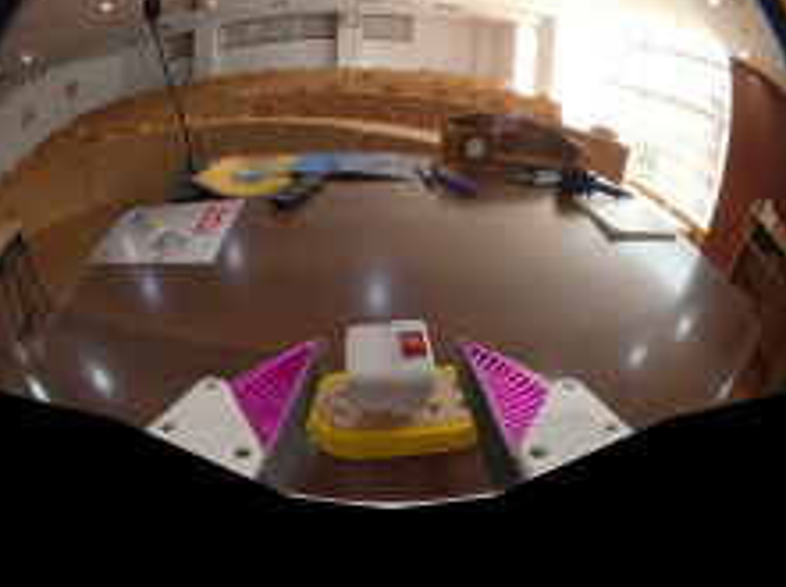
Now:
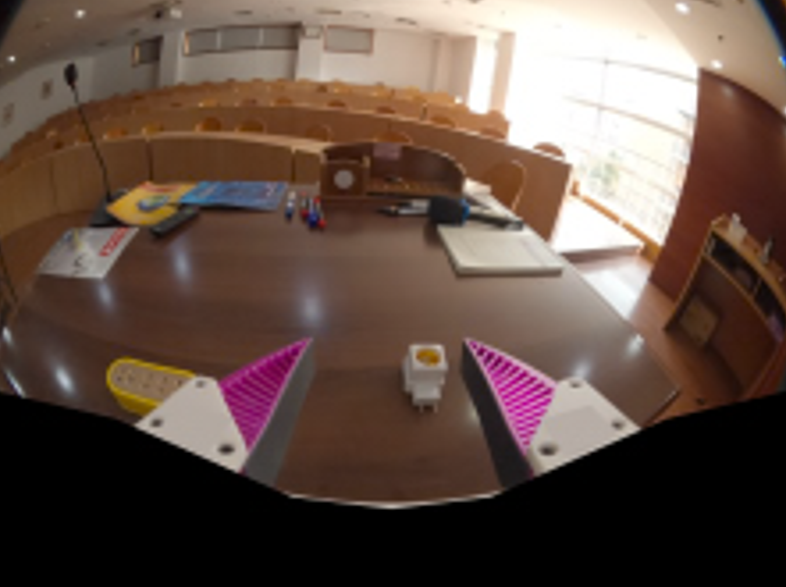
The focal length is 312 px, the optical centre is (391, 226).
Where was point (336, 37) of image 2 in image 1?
[374, 25]
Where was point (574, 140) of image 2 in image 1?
[620, 124]
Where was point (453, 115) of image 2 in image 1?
[506, 98]
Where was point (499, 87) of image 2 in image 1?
[543, 71]
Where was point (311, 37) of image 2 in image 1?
[350, 26]
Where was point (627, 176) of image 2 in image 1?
[672, 160]
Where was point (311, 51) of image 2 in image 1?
[351, 39]
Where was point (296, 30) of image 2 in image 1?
[335, 19]
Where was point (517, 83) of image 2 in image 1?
[561, 67]
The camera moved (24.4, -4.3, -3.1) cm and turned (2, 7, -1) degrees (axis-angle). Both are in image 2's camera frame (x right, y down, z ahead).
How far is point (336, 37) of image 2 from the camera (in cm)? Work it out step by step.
In image 1: (374, 25)
Lens distortion: too large to triangulate
Depth ≈ 627.7 cm
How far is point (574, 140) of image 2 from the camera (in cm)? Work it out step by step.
In image 1: (620, 124)
Lens distortion: too large to triangulate
Depth ≈ 456.6 cm
